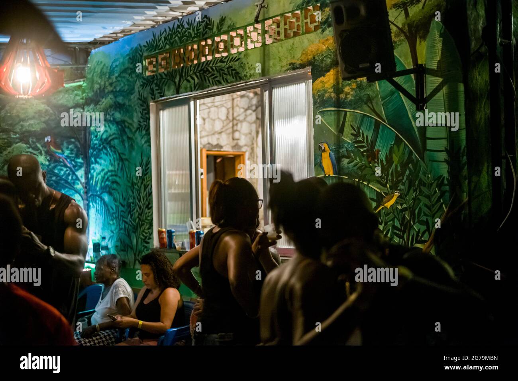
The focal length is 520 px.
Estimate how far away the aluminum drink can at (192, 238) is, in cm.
551.2
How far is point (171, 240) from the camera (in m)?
5.809
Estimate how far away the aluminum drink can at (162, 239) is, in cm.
587.1
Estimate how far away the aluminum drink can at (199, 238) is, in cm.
545.7
